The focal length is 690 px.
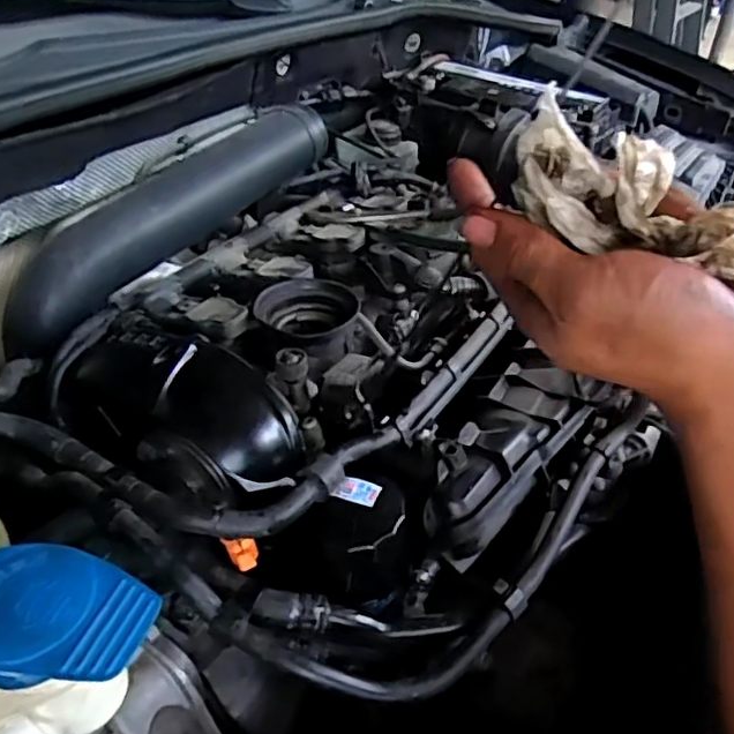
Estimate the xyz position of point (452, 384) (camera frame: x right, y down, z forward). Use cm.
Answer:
(7.2, 1.4, 56.7)

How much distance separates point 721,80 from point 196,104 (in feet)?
2.96

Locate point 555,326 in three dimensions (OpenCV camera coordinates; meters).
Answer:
(0.067, -0.015, 0.238)

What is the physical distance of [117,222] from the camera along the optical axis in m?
0.64

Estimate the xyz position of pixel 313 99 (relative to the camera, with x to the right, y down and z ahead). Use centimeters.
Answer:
(-7.5, -38.0, 96.4)

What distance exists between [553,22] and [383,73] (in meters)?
0.39

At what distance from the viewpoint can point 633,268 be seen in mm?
224

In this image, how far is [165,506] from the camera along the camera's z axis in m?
0.43

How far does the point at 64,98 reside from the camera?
61.2 centimetres

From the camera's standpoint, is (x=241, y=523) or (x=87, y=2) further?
(x=87, y=2)

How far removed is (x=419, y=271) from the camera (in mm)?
630

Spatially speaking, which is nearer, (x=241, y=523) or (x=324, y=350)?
(x=241, y=523)

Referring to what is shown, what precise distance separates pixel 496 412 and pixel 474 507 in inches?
3.27

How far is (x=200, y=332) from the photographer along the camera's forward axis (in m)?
0.55

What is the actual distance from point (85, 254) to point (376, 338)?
0.27 meters

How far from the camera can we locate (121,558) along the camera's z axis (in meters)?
0.51

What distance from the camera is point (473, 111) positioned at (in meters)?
0.83

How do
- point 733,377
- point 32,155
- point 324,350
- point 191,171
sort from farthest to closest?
point 191,171
point 32,155
point 324,350
point 733,377

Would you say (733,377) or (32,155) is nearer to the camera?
(733,377)

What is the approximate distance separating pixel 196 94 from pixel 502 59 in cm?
63.4

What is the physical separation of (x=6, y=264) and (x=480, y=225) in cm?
68.6

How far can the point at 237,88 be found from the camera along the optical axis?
32.65 inches

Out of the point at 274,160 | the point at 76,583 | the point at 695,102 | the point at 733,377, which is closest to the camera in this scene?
the point at 733,377
